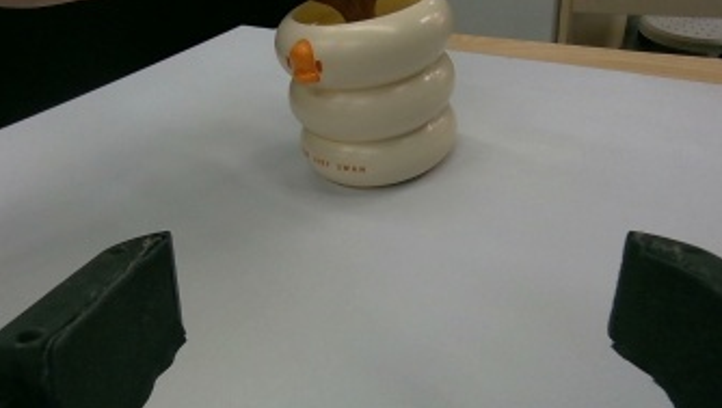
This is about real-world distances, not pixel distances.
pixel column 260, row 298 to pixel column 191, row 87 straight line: 0.34 m
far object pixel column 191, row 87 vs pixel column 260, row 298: pixel column 191, row 87
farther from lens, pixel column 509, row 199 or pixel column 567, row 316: pixel column 509, row 199
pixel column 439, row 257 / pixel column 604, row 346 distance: 0.08 m
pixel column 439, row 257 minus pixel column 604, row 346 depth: 0.05 m
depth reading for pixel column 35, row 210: 0.34 m
